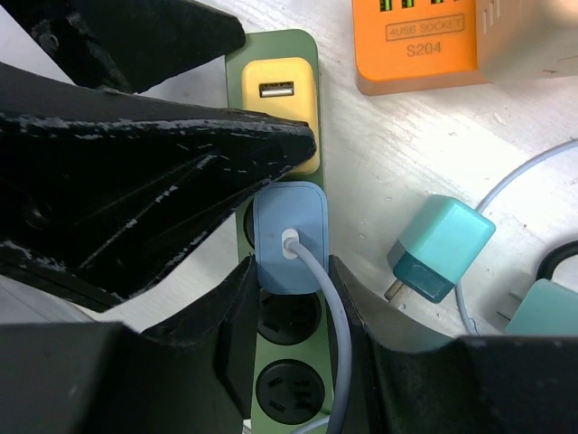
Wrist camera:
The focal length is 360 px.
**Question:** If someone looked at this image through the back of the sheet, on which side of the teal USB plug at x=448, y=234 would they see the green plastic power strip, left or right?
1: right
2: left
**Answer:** 1

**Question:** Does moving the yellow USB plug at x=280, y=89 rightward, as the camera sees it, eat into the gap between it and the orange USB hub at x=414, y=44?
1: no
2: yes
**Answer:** 2

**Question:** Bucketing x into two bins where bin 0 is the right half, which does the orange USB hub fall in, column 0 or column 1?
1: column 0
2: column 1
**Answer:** 1

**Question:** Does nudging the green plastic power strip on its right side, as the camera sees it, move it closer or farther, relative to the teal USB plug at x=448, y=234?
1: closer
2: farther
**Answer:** 2

